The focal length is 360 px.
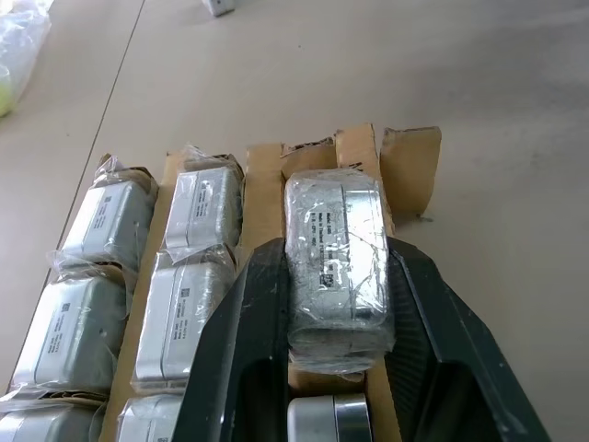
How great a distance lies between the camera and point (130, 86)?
11.34 inches

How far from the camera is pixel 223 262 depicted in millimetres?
133

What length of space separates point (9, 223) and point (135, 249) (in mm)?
132

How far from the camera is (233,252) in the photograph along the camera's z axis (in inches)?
5.54

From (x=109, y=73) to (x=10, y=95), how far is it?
0.077 m

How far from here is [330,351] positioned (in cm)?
7.6

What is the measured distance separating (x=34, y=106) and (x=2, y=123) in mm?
28

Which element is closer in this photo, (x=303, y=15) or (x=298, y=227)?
(x=298, y=227)

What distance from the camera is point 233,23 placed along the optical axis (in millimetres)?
314

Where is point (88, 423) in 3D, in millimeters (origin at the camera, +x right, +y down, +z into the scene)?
(-66, 65, 115)

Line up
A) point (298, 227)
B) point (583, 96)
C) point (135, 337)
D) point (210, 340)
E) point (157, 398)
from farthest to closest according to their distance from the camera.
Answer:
point (583, 96) → point (135, 337) → point (157, 398) → point (298, 227) → point (210, 340)

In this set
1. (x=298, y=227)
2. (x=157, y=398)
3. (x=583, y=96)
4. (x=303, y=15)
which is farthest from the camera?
(x=303, y=15)

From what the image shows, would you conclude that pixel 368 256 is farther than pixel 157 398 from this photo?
No

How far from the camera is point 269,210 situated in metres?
0.154

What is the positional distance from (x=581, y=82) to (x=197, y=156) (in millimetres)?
222

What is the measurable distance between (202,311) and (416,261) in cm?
7.3

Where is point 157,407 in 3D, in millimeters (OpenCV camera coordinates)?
(-38, 52, 100)

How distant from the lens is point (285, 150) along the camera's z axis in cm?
16.2

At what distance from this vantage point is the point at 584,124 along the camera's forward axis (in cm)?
19.0

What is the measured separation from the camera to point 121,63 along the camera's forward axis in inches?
12.15

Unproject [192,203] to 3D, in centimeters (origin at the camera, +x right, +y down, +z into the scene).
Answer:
(-4.1, -0.8, 14.6)

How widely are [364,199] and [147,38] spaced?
1.065ft
